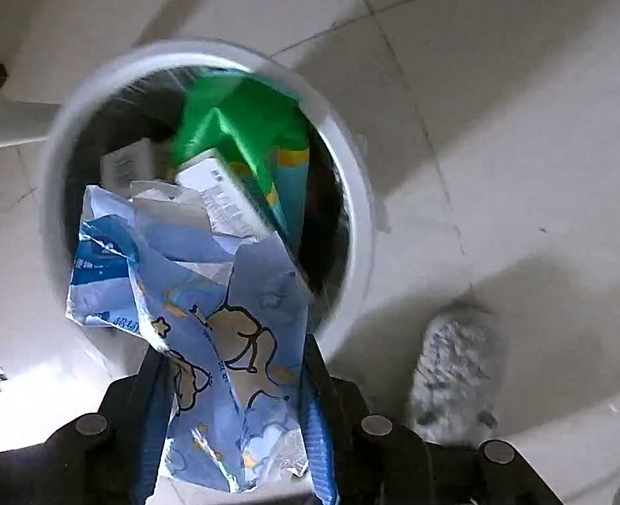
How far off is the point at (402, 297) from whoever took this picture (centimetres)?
51.1 centimetres or so.

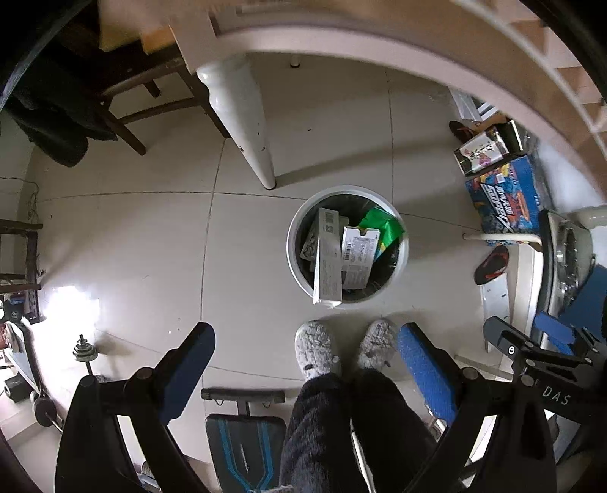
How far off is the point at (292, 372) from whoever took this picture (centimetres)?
71.5 centimetres or so.

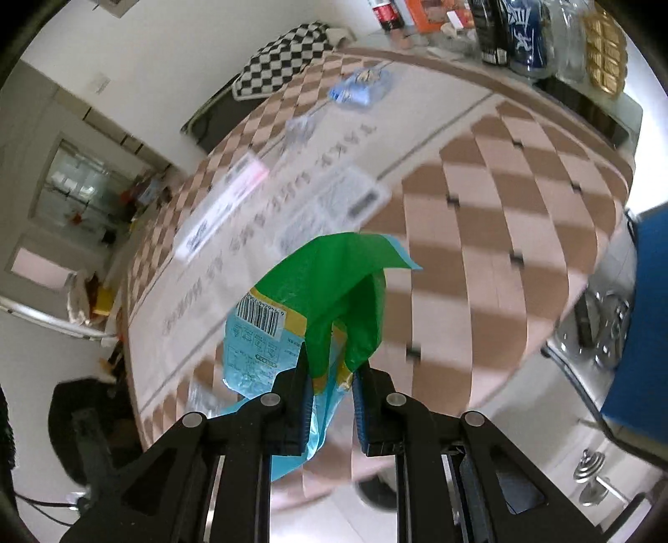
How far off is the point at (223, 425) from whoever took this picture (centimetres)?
6.8 centimetres or so.

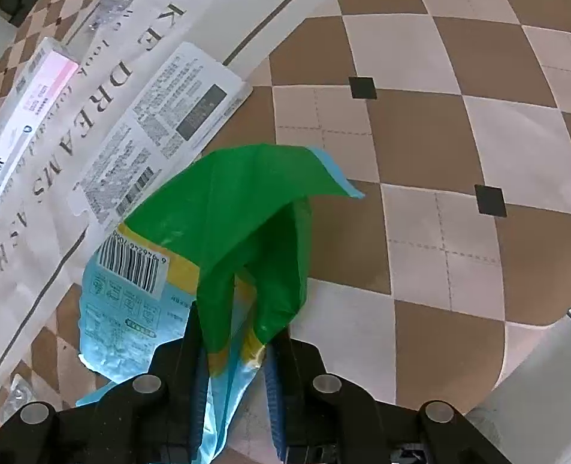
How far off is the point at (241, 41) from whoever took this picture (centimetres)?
19.9 centimetres or so.

